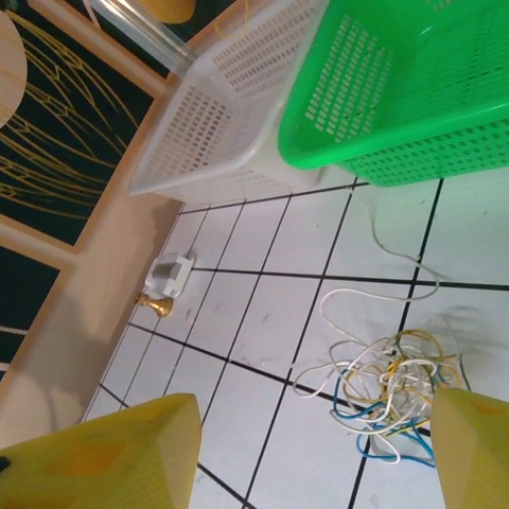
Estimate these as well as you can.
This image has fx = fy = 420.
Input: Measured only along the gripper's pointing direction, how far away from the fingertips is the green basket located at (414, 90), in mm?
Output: Looks like 375 millimetres.
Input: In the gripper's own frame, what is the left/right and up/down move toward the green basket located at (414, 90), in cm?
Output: It's 10.5 centimetres to the right and 3.7 centimetres up.
